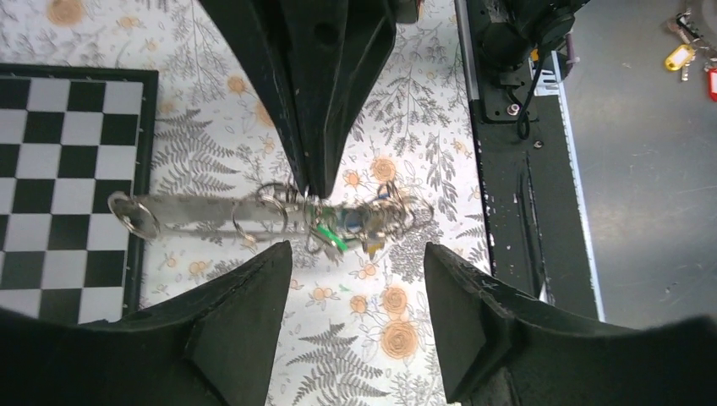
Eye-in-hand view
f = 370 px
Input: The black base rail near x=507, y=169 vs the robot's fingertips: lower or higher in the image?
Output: In the image, the black base rail near x=507, y=169 appears higher than the robot's fingertips.
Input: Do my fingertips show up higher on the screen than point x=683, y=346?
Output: Yes.
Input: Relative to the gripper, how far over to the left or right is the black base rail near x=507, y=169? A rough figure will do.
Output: 0.18 m right to line up with the black base rail near x=507, y=169.
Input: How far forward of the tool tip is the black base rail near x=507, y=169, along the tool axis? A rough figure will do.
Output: I'd say 0.24 m.
